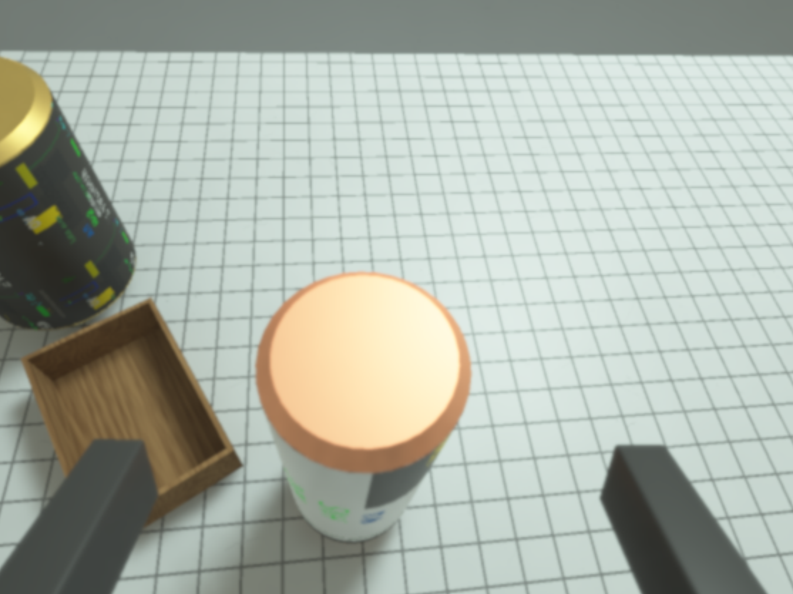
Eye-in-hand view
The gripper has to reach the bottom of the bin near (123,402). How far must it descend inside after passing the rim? 2.5 cm.
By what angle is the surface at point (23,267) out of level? 90 degrees.
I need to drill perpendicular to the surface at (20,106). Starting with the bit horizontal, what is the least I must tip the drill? 90 degrees.
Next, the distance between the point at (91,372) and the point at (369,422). 19.5 cm.
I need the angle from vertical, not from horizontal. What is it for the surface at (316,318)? 90 degrees.
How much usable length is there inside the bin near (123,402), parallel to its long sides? 8.3 cm.
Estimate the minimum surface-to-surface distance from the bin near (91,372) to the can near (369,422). 2.3 cm.
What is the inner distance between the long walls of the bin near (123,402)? 5.5 cm.
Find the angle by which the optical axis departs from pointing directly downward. 32 degrees.
